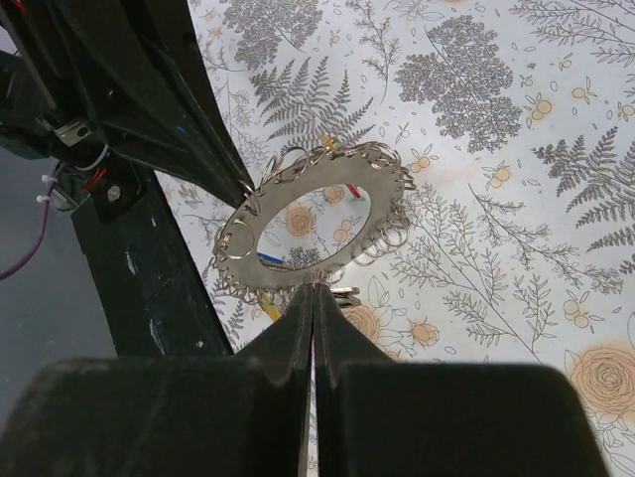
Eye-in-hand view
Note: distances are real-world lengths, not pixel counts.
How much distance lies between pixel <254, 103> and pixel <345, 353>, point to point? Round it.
37 centimetres
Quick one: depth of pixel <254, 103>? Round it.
40 centimetres
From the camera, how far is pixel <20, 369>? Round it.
46 centimetres
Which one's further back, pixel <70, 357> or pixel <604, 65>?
pixel <70, 357>
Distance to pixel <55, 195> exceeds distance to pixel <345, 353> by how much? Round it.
43 centimetres
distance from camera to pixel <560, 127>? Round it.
28 centimetres
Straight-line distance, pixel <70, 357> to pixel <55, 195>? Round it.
22 centimetres
